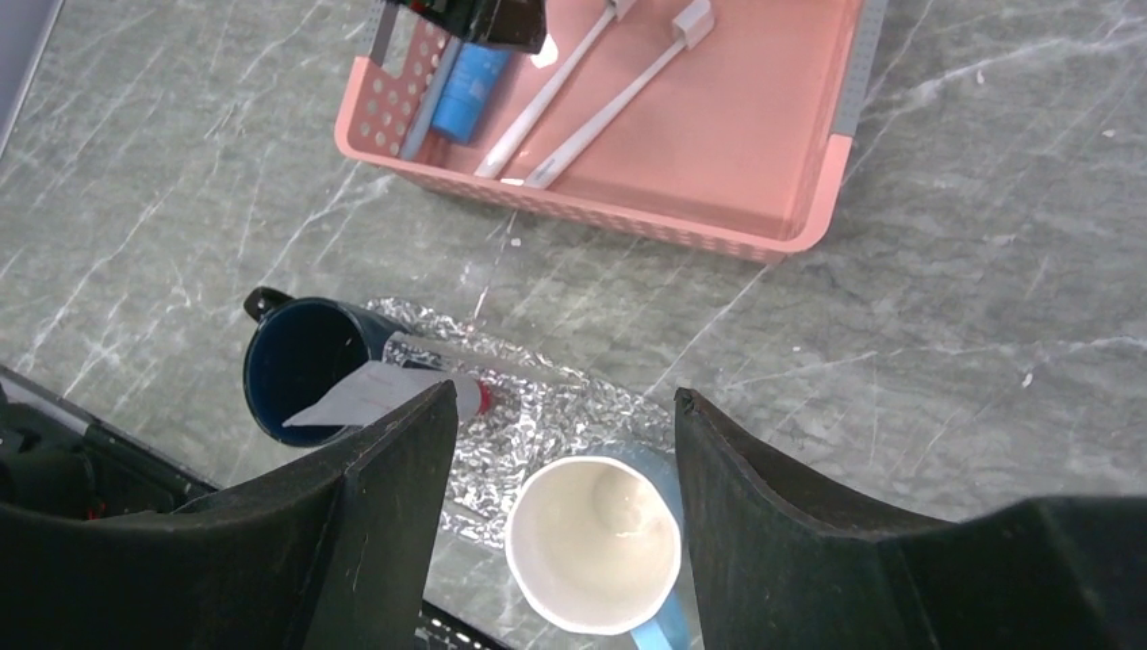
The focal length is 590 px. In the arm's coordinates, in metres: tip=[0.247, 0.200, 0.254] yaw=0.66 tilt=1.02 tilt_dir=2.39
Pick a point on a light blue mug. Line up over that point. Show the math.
Light blue mug: at (595, 524)
Where the gripper would land: (671, 397)
Gap right in the image ≈ -0.048 m
Gap up in the image ≈ -0.081 m
Image right, in the arm's axes = (cos(yaw), sin(yaw)) = (cos(0.66), sin(0.66)) = (0.790, 0.613)
Image up, in the arm's axes = (-sin(yaw), cos(yaw)) = (-0.613, 0.790)
Move = gap right · image right + gap up · image up = -0.048 · (0.790, 0.613) + (-0.081) · (-0.613, 0.790) = (0.012, -0.093) m
Target = tip + move = (0.247, 0.200) + (0.012, -0.093) = (0.259, 0.107) m
Distance to move = √(0.012² + (-0.093)²) = 0.094 m
Lined up to begin with (within 0.02 m)? 0.094 ≥ 0.02, so no
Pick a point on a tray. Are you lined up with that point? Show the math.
Tray: at (710, 172)
Where the gripper would land: (671, 397)
Gap right in the image ≈ 0.030 m
Gap up in the image ≈ 0.148 m
Image right, in the arm's axes = (cos(yaw), sin(yaw)) = (cos(0.66), sin(0.66)) = (0.790, 0.613)
Image up, in the arm's axes = (-sin(yaw), cos(yaw)) = (-0.613, 0.790)
Move = gap right · image right + gap up · image up = 0.030 · (0.790, 0.613) + 0.148 · (-0.613, 0.790) = (-0.067, 0.135) m
Target = tip + move = (0.247, 0.200) + (-0.067, 0.135) = (0.180, 0.335) m
Distance to move = √((-0.067)² + 0.135²) = 0.151 m
Lined up (within 0.02 m)? 0.151 ≥ 0.02, so no
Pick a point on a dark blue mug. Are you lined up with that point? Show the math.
Dark blue mug: at (317, 337)
Where the gripper would land: (671, 397)
Gap right in the image ≈ -0.230 m
Gap up in the image ≈ 0.039 m
Image right, in the arm's axes = (cos(yaw), sin(yaw)) = (cos(0.66), sin(0.66)) = (0.790, 0.613)
Image up, in the arm's axes = (-sin(yaw), cos(yaw)) = (-0.613, 0.790)
Move = gap right · image right + gap up · image up = -0.230 · (0.790, 0.613) + 0.039 · (-0.613, 0.790) = (-0.206, -0.110) m
Target = tip + move = (0.247, 0.200) + (-0.206, -0.110) = (0.041, 0.090) m
Distance to move = √((-0.206)² + (-0.110)²) = 0.234 m
Lined up (within 0.02 m)? 0.234 ≥ 0.02, so no
